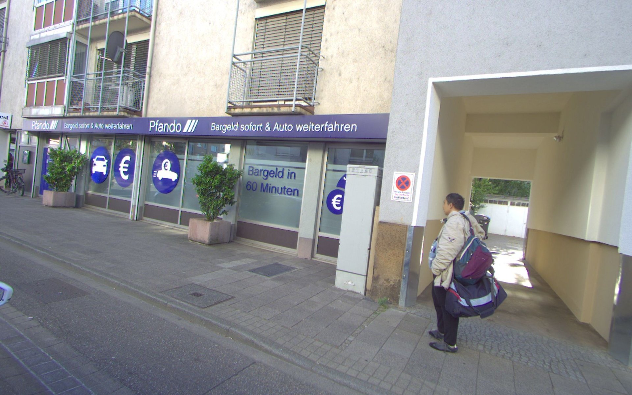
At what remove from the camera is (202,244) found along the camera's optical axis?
7.22m

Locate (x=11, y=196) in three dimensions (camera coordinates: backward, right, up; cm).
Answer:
(-1280, -1205, 38)

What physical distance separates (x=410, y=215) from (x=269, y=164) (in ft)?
12.9

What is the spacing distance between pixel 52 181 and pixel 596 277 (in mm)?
14099

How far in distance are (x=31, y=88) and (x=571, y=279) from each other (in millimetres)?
17214

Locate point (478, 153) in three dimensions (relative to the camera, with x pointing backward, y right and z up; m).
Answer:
(-13.47, 6.68, 2.12)

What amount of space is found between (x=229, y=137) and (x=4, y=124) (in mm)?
13030

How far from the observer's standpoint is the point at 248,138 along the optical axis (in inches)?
293

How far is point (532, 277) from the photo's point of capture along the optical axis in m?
8.48

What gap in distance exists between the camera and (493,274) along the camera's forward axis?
3172 mm

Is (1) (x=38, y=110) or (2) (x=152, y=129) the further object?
(1) (x=38, y=110)

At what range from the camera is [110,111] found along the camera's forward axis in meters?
9.54

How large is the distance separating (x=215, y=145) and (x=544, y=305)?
9268 mm

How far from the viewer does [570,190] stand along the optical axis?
6390mm

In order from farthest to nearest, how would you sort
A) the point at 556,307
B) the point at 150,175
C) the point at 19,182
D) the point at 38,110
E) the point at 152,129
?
the point at 19,182 > the point at 38,110 > the point at 150,175 > the point at 152,129 > the point at 556,307

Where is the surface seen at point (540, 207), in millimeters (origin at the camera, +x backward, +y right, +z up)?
(-10095, 6934, -40)

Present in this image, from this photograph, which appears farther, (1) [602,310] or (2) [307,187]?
(2) [307,187]

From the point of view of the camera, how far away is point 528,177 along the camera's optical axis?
41.3 ft

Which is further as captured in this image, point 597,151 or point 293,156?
point 293,156

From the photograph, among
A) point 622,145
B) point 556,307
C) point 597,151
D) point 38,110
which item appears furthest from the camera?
point 38,110

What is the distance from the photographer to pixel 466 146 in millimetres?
10115

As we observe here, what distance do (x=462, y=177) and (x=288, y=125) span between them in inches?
239

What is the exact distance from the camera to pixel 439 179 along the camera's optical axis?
590cm
